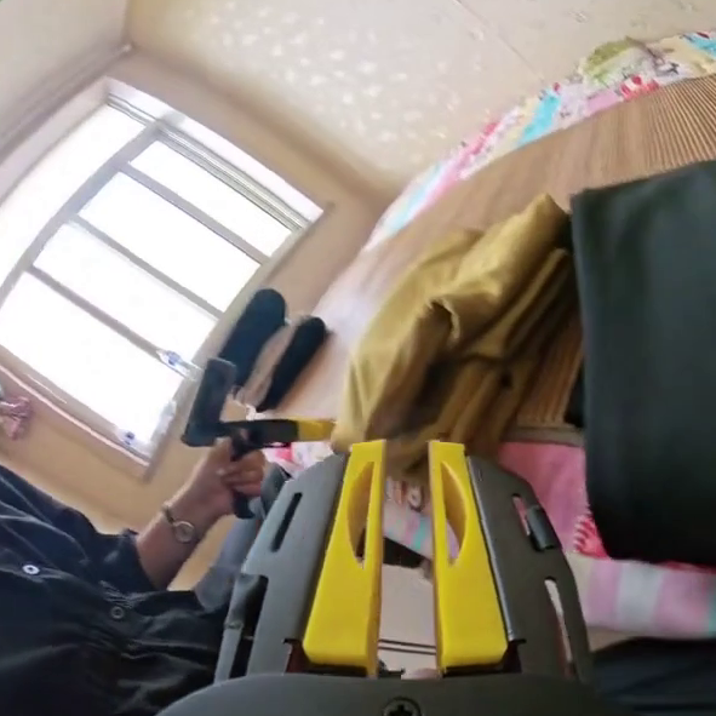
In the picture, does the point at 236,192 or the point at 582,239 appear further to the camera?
the point at 236,192

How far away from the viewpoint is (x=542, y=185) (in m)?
0.52

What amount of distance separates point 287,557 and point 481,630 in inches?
1.86

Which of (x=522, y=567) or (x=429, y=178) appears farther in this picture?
(x=429, y=178)

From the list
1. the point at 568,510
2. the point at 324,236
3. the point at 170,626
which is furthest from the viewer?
the point at 324,236

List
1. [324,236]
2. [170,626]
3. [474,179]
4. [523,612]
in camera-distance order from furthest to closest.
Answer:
[324,236], [474,179], [170,626], [523,612]

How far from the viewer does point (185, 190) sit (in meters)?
2.22

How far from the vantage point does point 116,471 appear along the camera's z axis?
1.62 metres

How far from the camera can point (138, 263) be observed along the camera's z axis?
199.6 centimetres

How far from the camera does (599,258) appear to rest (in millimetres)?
203

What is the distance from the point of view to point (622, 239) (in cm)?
19.4

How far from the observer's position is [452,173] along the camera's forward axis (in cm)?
124.4

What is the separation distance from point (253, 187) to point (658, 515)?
2.73m

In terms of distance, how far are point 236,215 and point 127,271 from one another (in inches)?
32.16

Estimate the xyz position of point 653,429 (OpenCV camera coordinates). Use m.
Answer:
(0.128, 0.023, 0.110)

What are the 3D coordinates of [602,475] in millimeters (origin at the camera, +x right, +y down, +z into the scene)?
(112, 48, 123)

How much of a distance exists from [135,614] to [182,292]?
83.60 inches

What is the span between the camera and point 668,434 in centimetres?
10.3

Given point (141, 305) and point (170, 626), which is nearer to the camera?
point (170, 626)

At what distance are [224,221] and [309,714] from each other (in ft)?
8.64

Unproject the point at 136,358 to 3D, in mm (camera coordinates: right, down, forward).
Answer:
(-1346, -75, 1882)

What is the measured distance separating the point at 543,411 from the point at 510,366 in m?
0.04

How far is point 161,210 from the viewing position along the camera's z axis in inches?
83.64
